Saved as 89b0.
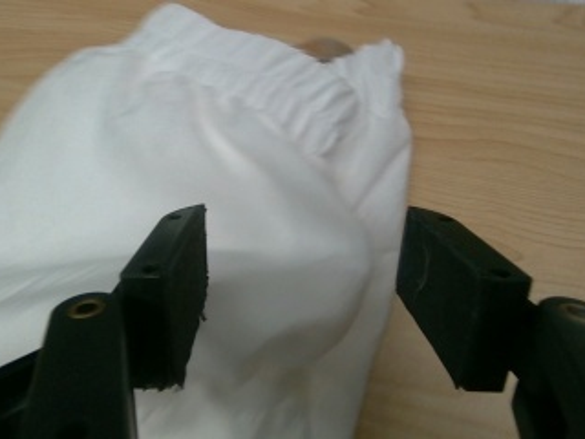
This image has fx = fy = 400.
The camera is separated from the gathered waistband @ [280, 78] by 23.8 cm.
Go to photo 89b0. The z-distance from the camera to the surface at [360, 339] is 15.6 cm.
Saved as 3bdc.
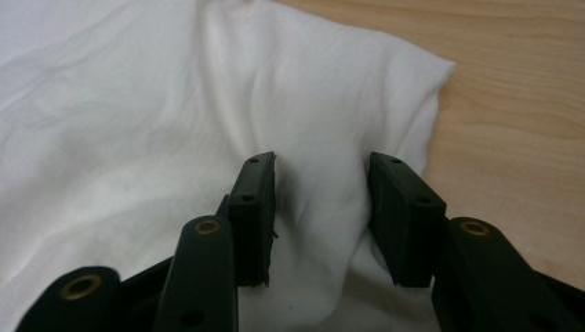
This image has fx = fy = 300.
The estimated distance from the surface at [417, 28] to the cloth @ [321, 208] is 11.3 cm.
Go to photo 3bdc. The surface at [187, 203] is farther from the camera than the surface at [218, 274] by 4.3 cm.
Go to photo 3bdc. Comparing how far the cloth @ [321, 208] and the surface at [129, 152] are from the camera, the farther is the surface at [129, 152].
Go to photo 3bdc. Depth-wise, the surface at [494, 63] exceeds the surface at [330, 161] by 3.6 cm.
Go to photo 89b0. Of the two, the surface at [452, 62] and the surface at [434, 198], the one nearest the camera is the surface at [434, 198].
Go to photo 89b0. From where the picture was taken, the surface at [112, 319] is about 6.1 cm away.
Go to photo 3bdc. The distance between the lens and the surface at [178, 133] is 12.1 cm.
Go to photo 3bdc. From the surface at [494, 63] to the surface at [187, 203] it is 14.4 cm.
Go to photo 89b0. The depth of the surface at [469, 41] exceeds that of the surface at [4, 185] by 4.3 cm.
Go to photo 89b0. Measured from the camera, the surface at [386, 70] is 24.2 cm away.
